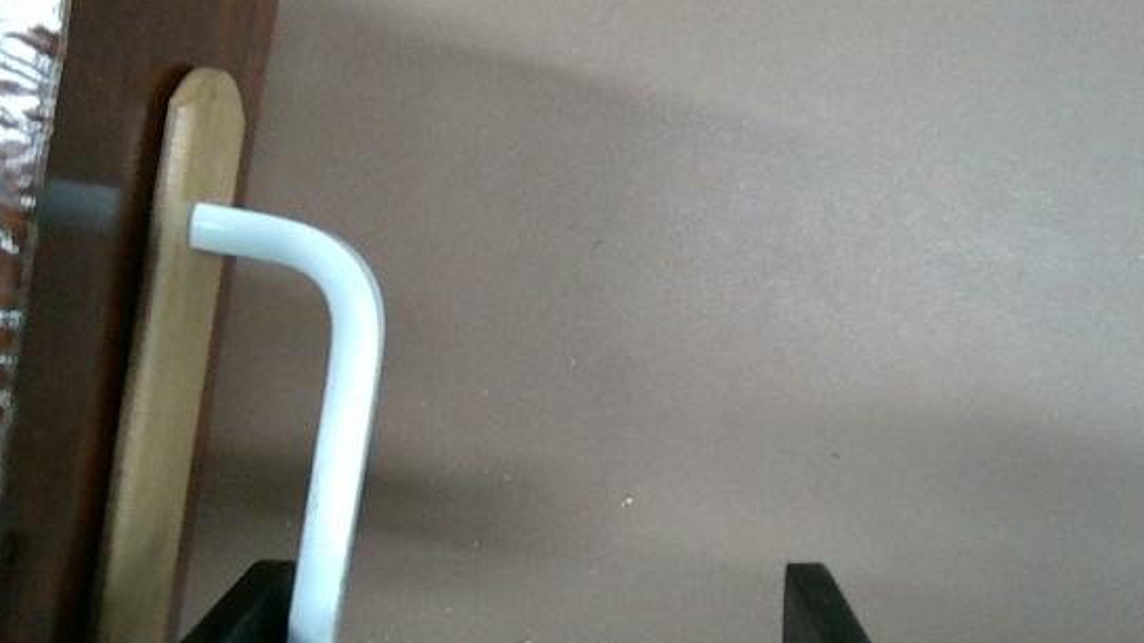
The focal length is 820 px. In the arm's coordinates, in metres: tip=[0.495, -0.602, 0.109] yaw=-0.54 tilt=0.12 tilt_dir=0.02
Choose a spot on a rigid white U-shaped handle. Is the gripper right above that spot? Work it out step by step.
Rigid white U-shaped handle: at (223, 231)
Going straight down, the gripper lands at: (532, 468)
Error right in the picture ≈ -0.049 m
Error up in the picture ≈ 0.074 m
Picture right, in the arm's axes = (cos(yaw), sin(yaw)) = (cos(-0.54), sin(-0.54)) = (0.858, -0.514)
Picture up, in the arm's axes = (-sin(yaw), cos(yaw)) = (0.514, 0.858)
Move = error right * picture right + error up * picture up = -0.049 * (0.858, -0.514) + 0.074 * (0.514, 0.858) = (-0.004, 0.089) m
Target = tip + move = (0.495, -0.602) + (-0.004, 0.089) = (0.491, -0.513) m
Distance to move = sqrt((-0.004)^2 + 0.089^2) = 0.089 m
Lined up (within 0.02 m)? 0.089 >= 0.02, so no
